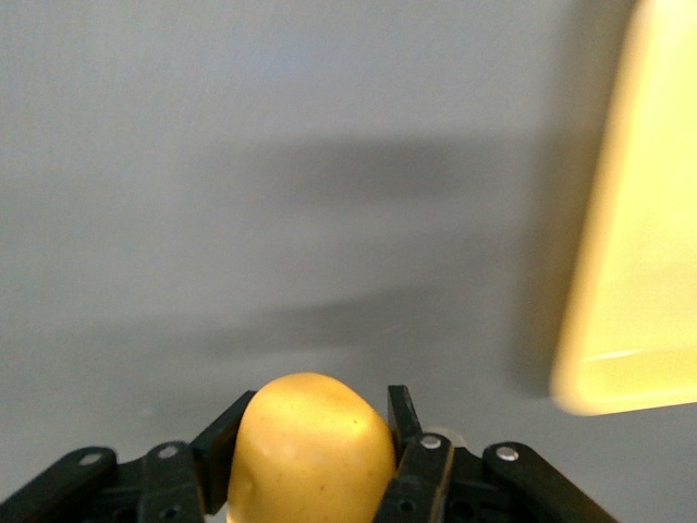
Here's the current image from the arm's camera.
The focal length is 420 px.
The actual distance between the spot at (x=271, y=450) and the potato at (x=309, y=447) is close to 11 mm.
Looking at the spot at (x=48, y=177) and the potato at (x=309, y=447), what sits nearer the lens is the potato at (x=309, y=447).
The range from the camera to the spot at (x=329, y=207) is 215 mm.
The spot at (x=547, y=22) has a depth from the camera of 191 mm.
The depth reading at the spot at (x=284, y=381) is 139 mm.
